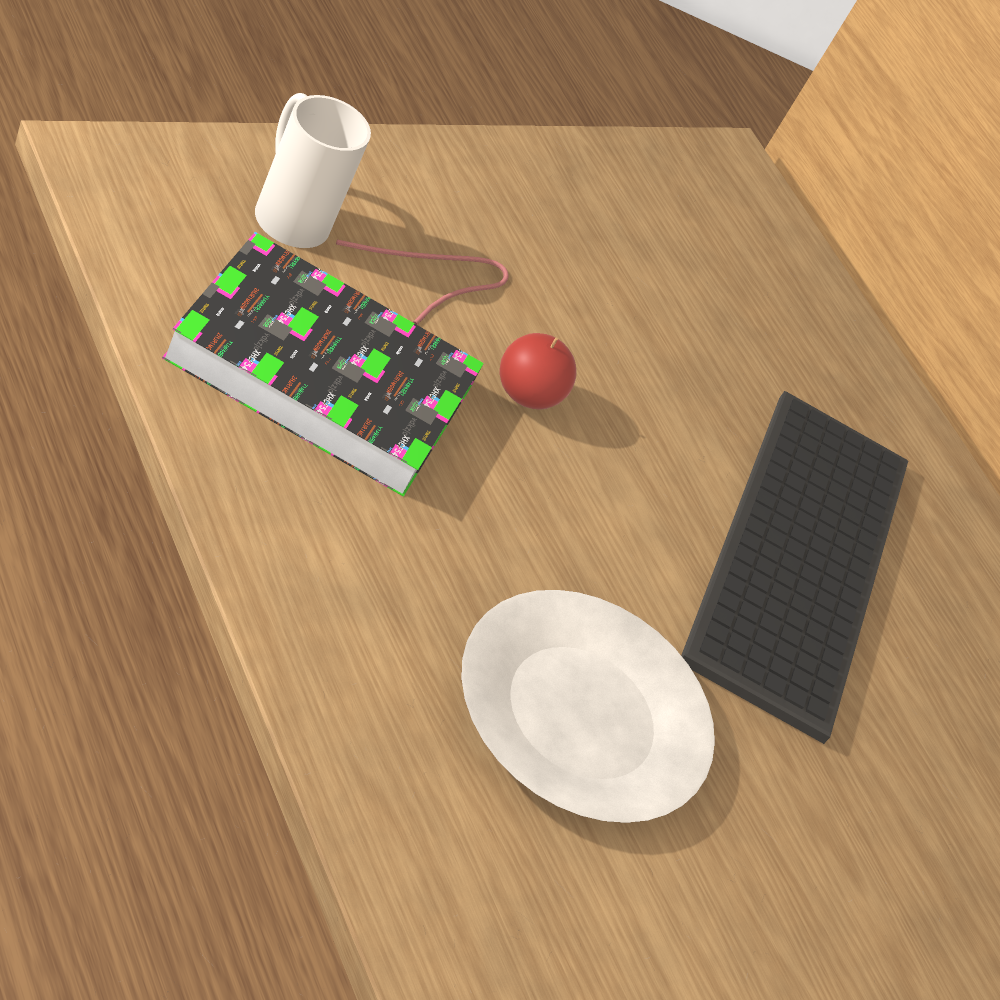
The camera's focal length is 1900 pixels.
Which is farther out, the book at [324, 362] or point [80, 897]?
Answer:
point [80, 897]
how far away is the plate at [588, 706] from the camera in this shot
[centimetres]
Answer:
141
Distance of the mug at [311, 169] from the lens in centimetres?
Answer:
156
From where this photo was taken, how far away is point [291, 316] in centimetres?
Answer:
151
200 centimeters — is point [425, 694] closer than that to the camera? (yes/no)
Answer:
Yes.
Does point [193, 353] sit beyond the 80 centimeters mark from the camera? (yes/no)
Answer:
Yes.
